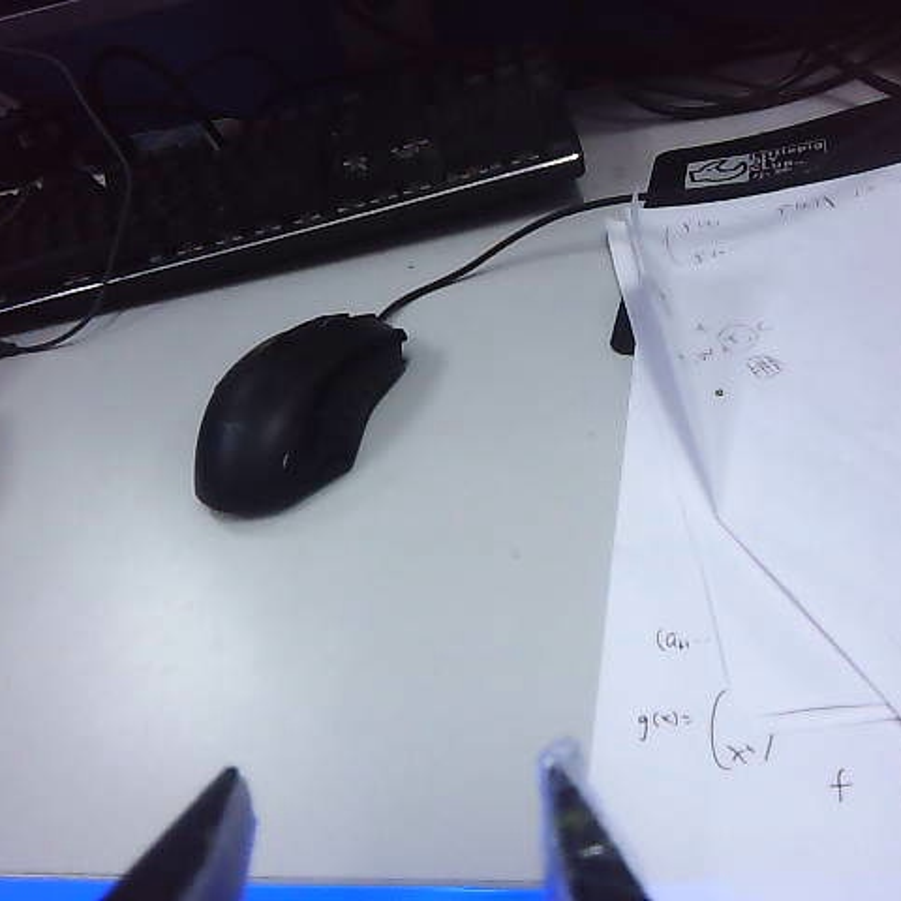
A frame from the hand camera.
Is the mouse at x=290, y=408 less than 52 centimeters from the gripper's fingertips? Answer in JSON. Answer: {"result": true}
